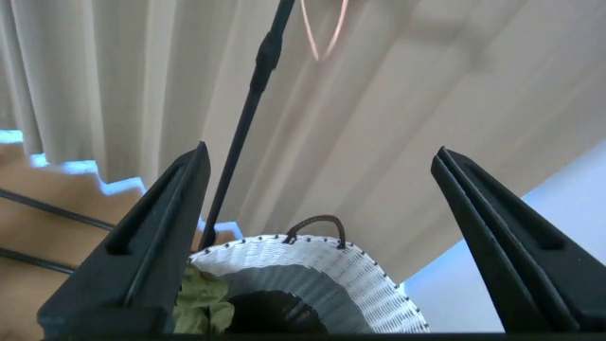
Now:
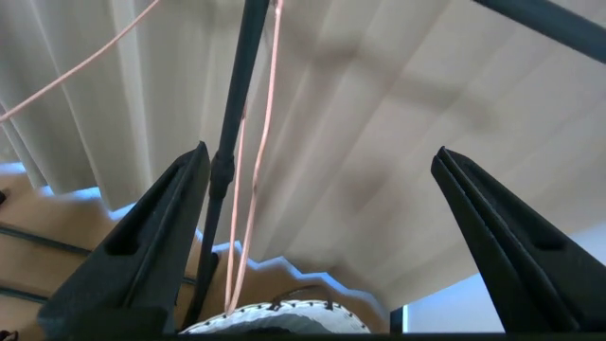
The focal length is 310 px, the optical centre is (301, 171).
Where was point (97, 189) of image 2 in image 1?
[93, 163]
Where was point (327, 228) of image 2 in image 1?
[328, 200]
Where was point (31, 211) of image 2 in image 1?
[22, 177]
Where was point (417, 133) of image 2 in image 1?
[419, 77]
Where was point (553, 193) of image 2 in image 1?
[540, 139]
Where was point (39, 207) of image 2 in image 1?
[30, 174]
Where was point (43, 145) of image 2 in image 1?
[49, 99]
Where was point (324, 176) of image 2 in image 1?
[331, 131]
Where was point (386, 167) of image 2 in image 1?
[390, 118]
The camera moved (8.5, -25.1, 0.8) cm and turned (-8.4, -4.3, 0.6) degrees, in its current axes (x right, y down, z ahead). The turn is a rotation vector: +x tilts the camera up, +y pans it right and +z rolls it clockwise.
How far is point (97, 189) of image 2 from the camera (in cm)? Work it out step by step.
Same point in image 1: (93, 163)
Lens distortion: small
Without the rotation = (93, 163) rotated by (8.4, 4.3, -0.6) degrees = (122, 120)
Shift in y = 120 - 189 = -69 px
Pixels from centre = 120 - 171 = -51 px
Depth = (focal length × move down - pixels from centre × move ahead) / shift = (310 × (-25.1) - (-51) × 0.8) / (-69) = (-7781 - (-40.8)) / (-69) = -7740.2 / (-69) = 112.2 cm
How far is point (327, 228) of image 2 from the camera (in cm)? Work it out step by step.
Same point in image 1: (328, 200)
Lens distortion: small
Without the rotation = (328, 200) rotated by (8.4, 4.3, -0.6) degrees = (352, 154)
Shift in y = 154 - 228 = -74 px
Pixels from centre = 154 - 171 = -17 px
Depth = (focal length × move down - pixels from centre × move ahead) / shift = (310 × (-25.1) - (-17) × 0.8) / (-74) = (-7781 - (-13.6)) / (-74) = -7767.4 / (-74) = 105.0 cm
